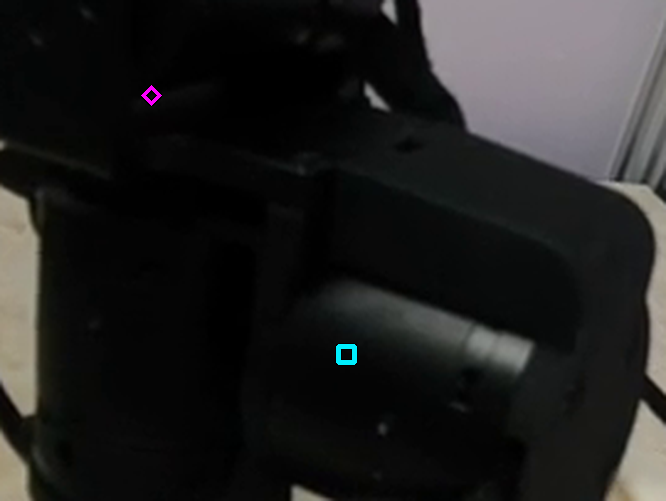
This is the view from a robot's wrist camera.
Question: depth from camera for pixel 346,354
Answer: 0.214 m

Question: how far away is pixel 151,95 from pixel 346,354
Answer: 0.056 m

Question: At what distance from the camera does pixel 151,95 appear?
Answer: 0.218 m

